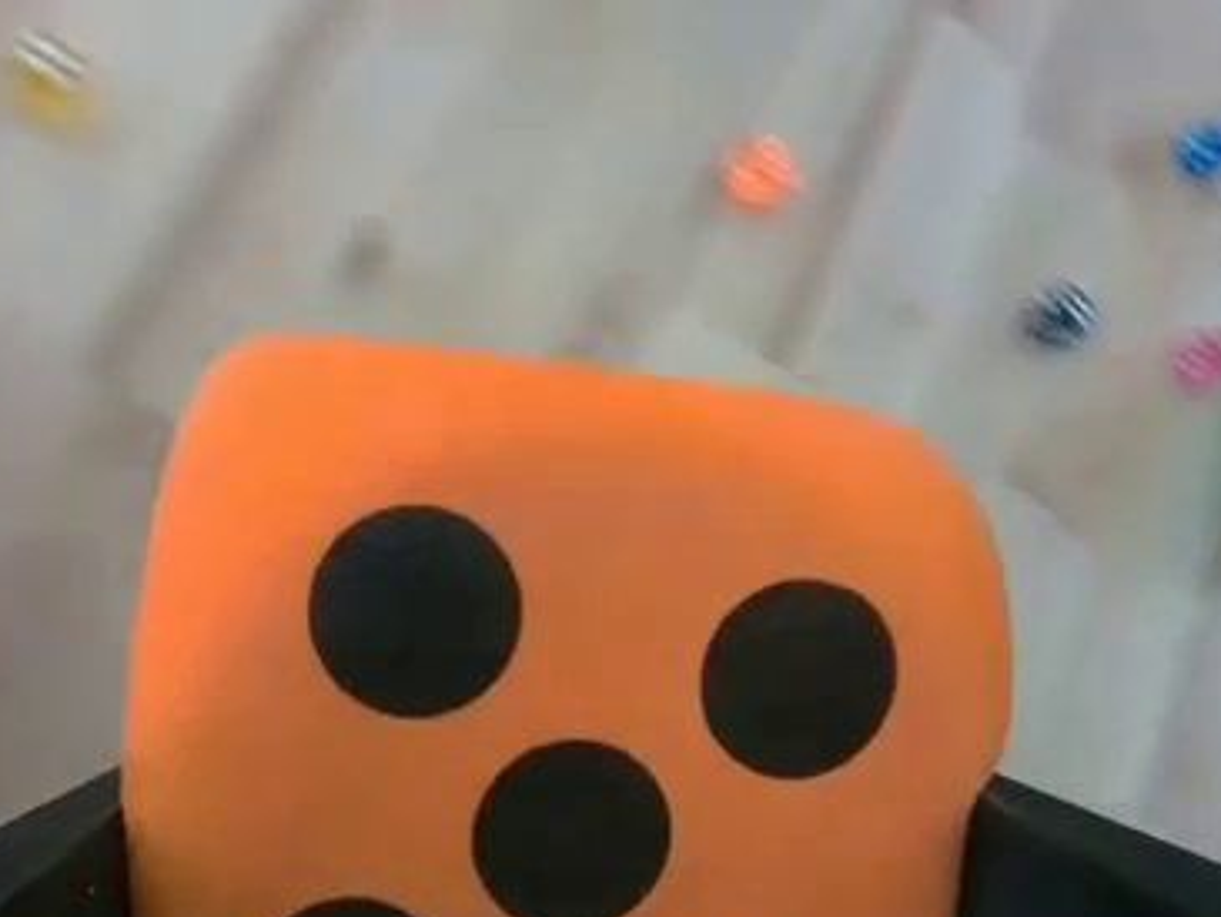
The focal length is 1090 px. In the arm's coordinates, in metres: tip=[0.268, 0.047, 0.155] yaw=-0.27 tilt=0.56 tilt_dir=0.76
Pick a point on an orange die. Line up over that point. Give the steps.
Orange die: pixel (563, 737)
Spot straight below the gripper: (550, 800)
Error right in the picture ≈ -0.007 m
Error up in the picture ≈ 0.005 m
Picture right, in the arm's axes = (cos(yaw), sin(yaw)) = (cos(-0.27), sin(-0.27)) = (0.964, -0.267)
Picture up, in the arm's axes = (-sin(yaw), cos(yaw)) = (0.267, 0.964)
Move = error right × picture right + error up × picture up = -0.007 × (0.964, -0.267) + 0.005 × (0.267, 0.964) = (-0.005, 0.007) m
New position = tip + move = (0.268, 0.047) + (-0.005, 0.007) = (0.263, 0.054) m
Length of the move = √((-0.005)² + 0.007²) = 0.009 m
Lined up before moving (within 0.02 m)? 0.009 < 0.02, so yes
